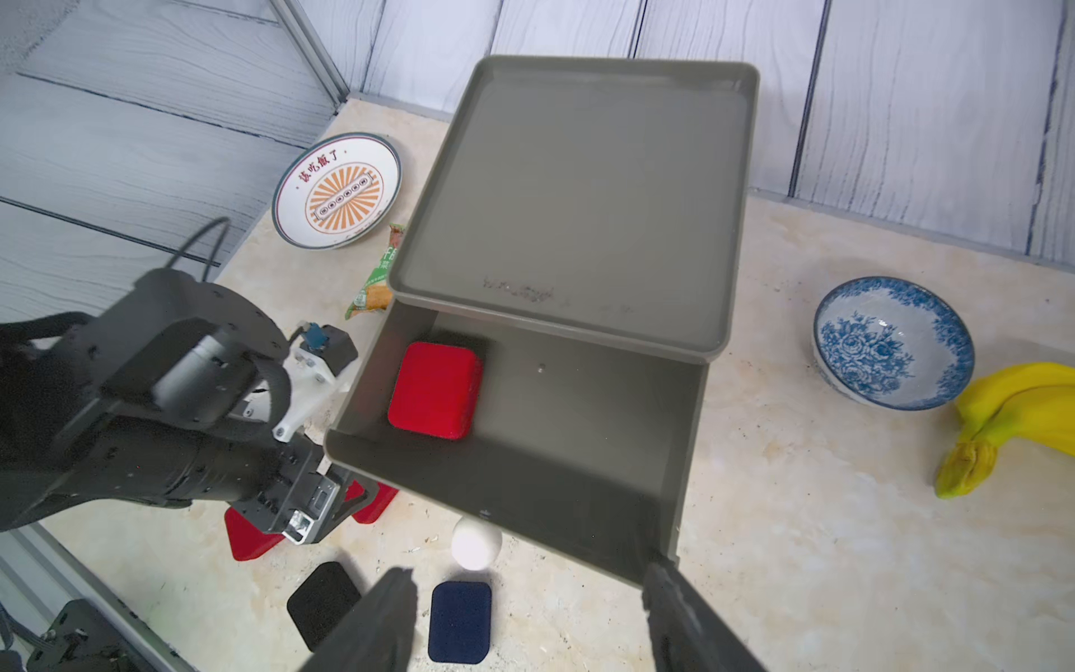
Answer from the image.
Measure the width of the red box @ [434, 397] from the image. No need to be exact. It measures about 5 cm.
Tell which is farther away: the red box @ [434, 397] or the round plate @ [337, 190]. I'd go with the round plate.
